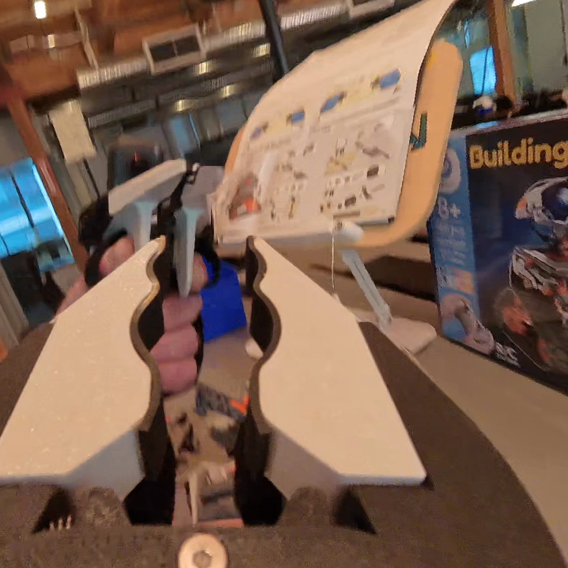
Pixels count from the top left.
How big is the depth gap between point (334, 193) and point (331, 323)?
0.373 m

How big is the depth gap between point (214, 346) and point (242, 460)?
0.279 m

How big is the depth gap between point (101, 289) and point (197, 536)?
0.045 m

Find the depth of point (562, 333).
0.382 m

